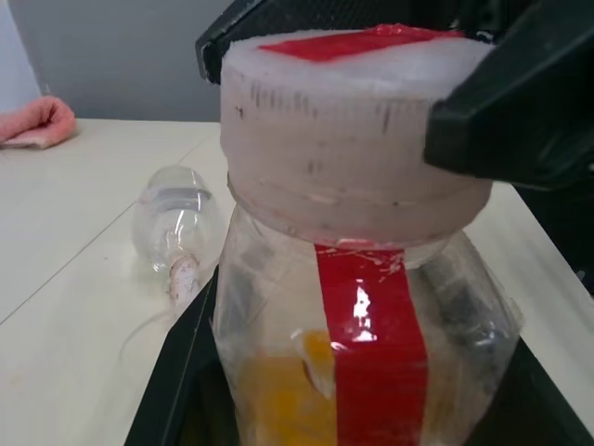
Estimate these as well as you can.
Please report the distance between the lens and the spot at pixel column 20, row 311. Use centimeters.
Roughly 25.1 cm.
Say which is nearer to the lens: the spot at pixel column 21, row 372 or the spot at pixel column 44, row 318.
The spot at pixel column 21, row 372.
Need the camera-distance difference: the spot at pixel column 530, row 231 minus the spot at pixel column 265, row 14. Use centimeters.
Roughly 25.9 cm.
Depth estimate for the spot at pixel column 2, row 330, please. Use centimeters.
Roughly 23.7 cm.
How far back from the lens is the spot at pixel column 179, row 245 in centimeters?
Roughly 24.7 cm.
